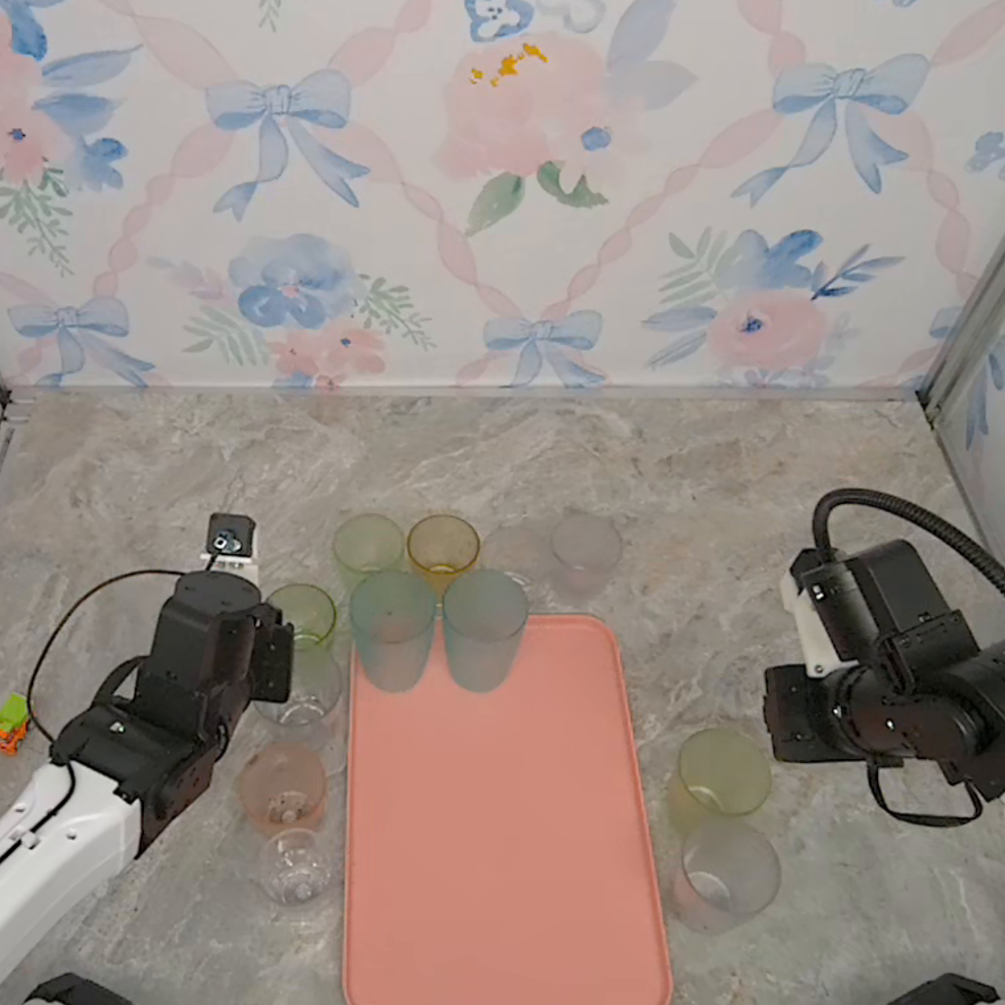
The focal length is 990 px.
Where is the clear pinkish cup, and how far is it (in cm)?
(726, 876), 86.1 cm
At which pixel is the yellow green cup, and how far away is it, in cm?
(706, 784), 91.1 cm
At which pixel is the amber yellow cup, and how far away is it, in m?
(446, 536), 1.027 m
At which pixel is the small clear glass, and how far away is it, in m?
(295, 869), 0.867 m
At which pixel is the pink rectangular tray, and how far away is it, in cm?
(500, 873), 85.8 cm
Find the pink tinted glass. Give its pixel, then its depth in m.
(283, 791), 0.907 m
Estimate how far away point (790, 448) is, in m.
1.204
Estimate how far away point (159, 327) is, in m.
1.214
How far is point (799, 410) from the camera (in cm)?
124.9
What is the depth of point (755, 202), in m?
1.085
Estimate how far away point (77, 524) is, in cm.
111.8
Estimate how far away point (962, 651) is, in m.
0.572
